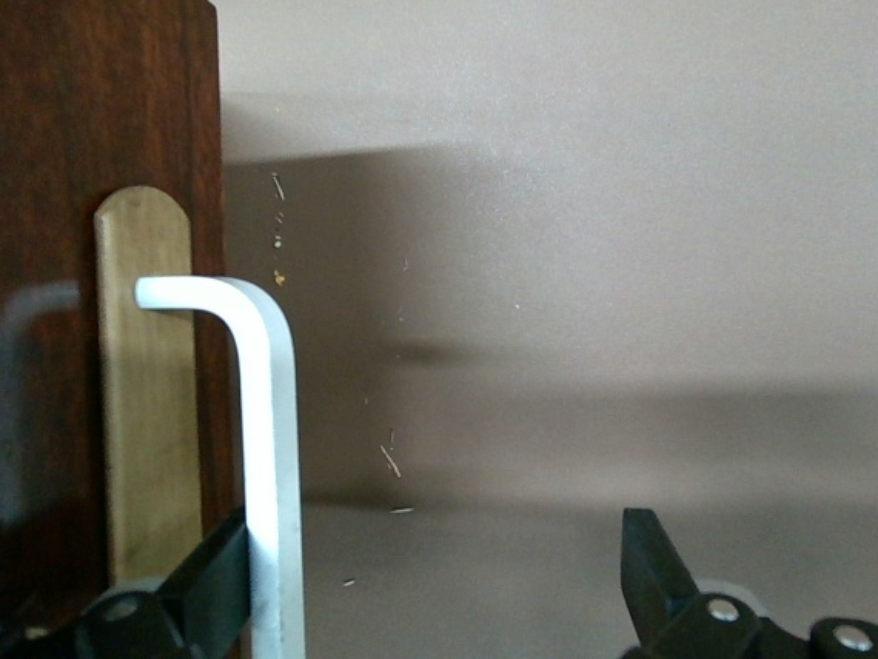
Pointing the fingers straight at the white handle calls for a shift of 1.6 inches left and 2.4 inches up.
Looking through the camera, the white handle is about 5.3 inches away.
